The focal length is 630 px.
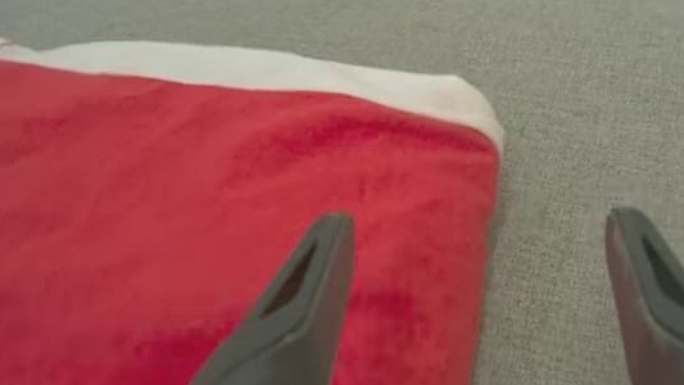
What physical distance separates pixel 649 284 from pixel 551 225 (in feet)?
0.303

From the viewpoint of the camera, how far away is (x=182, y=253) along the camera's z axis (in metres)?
0.154

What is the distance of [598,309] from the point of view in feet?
0.499

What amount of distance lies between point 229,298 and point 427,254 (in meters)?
0.044

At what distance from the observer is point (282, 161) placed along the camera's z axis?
0.563 feet

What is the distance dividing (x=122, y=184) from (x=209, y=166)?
0.066 feet

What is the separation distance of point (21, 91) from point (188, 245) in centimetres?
6.9

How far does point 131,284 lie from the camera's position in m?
0.151

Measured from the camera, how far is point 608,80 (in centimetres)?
22.2

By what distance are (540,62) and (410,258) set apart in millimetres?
132

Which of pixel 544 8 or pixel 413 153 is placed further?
pixel 544 8

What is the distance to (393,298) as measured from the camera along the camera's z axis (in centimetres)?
13.9

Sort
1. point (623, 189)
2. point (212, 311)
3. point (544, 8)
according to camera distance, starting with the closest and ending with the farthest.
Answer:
point (212, 311)
point (623, 189)
point (544, 8)

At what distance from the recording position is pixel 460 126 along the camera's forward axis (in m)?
0.165

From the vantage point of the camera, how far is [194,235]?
158 millimetres

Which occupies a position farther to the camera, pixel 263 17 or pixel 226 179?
pixel 263 17

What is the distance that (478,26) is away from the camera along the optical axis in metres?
0.275

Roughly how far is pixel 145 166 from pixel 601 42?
0.578 feet

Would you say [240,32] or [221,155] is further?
[240,32]

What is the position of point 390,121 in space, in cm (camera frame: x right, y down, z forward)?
(1.3, -1.8, 16.4)

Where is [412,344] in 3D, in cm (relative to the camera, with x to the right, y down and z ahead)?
(1.5, 3.3, 13.6)

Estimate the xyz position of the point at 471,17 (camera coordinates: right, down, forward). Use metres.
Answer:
(0.058, -0.080, 0.283)

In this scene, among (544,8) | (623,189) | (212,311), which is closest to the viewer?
(212,311)
